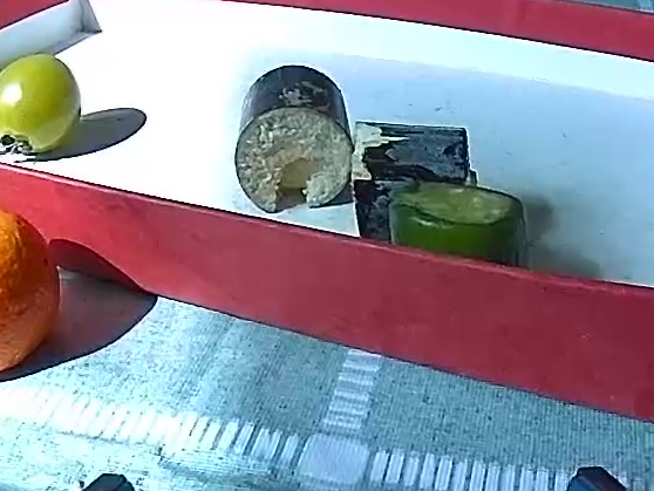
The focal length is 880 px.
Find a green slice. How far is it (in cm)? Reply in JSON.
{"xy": [435, 216], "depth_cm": 19.2}
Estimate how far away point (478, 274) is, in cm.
17.6
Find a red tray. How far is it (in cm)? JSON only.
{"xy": [631, 131], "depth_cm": 30.0}
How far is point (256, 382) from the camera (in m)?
0.199
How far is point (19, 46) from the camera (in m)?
0.380
